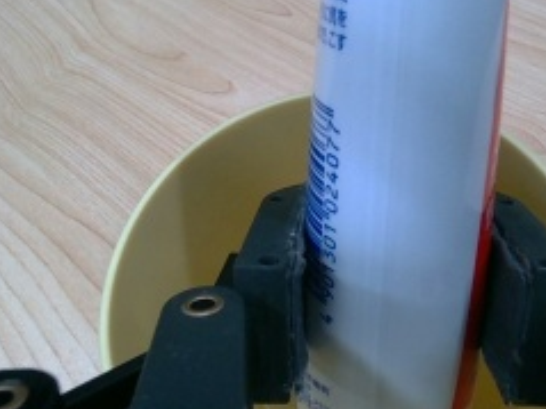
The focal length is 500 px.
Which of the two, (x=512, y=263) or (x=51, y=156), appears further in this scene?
(x=51, y=156)

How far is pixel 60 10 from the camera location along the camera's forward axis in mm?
333

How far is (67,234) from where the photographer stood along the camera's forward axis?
232 mm

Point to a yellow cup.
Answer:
(147, 245)

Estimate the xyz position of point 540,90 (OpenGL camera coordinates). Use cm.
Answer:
(13.0, 5.6, -22.6)

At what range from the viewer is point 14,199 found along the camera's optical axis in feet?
0.82

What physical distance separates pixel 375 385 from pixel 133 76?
244 millimetres

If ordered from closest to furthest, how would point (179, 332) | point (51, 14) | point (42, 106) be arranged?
point (179, 332) < point (42, 106) < point (51, 14)

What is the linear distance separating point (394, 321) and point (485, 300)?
0.02 m

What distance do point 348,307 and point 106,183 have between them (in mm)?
190

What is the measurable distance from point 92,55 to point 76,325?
6.46 inches

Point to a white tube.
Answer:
(400,165)

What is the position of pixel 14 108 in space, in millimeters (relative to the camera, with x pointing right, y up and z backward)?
(-135, 51, -287)

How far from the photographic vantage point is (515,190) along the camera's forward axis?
0.291 feet

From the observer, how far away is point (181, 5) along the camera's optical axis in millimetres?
314

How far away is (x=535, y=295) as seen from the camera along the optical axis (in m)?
0.07

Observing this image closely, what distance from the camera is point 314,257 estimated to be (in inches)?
3.19

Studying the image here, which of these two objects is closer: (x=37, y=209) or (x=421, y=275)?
(x=421, y=275)

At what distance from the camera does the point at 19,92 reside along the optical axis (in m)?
0.29
